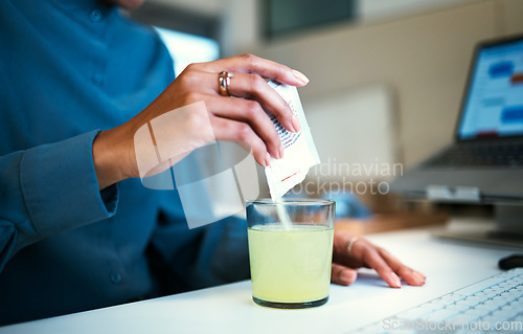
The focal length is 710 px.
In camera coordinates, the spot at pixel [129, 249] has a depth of 838 mm.
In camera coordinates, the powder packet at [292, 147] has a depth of 618 mm.
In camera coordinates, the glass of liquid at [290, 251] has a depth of 611 mm.
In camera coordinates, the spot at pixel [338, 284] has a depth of 708 mm.
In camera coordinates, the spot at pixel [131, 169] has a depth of 607 mm.
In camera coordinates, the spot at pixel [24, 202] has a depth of 601 mm.
